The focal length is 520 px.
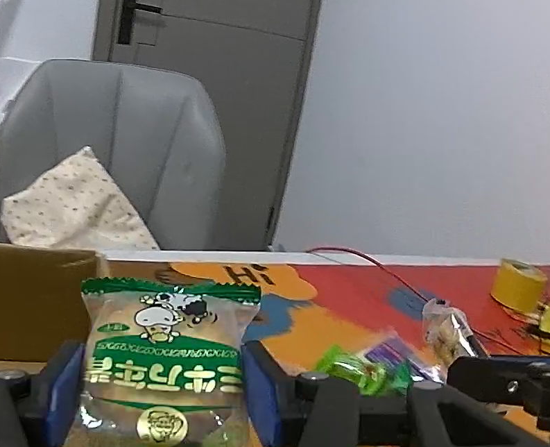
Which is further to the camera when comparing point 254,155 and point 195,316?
point 254,155

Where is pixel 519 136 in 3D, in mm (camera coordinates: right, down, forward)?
(606, -207, 1155)

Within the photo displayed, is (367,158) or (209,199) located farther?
(367,158)

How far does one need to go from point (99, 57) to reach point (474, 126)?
1.318 meters

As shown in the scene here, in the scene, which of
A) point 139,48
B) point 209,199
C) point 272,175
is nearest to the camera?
point 209,199

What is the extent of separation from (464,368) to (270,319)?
34.2 centimetres

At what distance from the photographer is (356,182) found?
1.809 metres

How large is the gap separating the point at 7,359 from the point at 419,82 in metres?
1.424

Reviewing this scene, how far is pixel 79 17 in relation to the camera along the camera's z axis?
1691 mm

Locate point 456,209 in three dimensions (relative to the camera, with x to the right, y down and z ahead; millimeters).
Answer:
(502, -37, 1360)

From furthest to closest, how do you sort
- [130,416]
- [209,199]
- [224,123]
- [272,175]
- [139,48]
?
1. [272,175]
2. [224,123]
3. [139,48]
4. [209,199]
5. [130,416]

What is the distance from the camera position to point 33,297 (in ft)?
1.096

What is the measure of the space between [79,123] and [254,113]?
1.157 metres

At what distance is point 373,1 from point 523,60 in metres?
0.724

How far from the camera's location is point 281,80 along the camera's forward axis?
6.889 feet

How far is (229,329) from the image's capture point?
152mm

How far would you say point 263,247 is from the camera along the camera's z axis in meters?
2.358

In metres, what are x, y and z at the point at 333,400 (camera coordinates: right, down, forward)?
(0.013, 0.034, 0.097)

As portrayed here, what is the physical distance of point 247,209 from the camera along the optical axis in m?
2.268

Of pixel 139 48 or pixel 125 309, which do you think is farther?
pixel 139 48

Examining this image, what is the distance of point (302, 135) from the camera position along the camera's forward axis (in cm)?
215.4

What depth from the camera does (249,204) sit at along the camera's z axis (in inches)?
89.10

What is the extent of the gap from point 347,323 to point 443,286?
225mm
